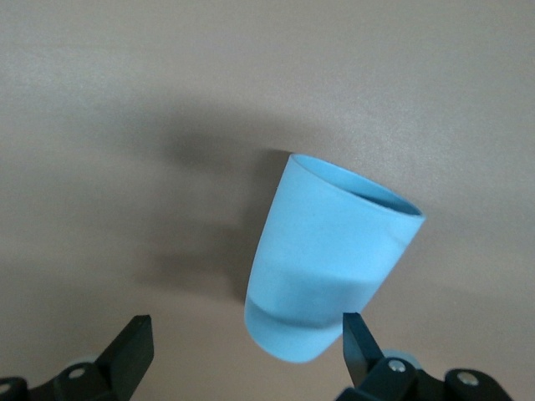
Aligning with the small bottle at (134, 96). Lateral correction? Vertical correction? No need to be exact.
not in this picture
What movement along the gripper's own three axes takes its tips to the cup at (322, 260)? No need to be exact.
right 4 cm / up 3 cm / back 1 cm
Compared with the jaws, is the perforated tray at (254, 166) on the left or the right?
perforated tray not found
